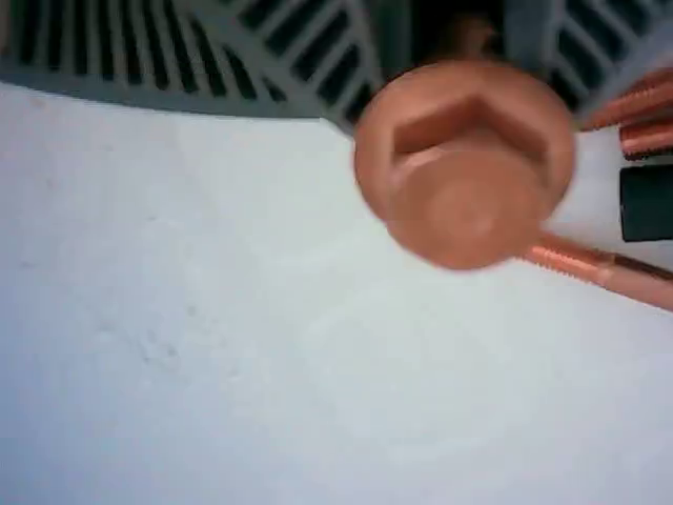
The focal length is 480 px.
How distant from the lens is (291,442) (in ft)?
0.706

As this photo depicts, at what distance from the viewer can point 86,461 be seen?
196 millimetres

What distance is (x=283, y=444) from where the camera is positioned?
214 mm

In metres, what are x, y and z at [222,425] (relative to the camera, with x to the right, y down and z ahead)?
(-0.045, 0.079, 0.212)

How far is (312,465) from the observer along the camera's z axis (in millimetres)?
214

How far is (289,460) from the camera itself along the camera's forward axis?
0.698 ft

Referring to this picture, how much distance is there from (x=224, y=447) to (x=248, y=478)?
0.017m

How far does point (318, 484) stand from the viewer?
212 millimetres

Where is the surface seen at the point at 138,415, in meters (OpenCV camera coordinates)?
(-0.080, 0.072, 0.206)

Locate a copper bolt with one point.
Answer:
(463,158)

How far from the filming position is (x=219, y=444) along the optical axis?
0.686 feet

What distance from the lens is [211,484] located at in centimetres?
20.3
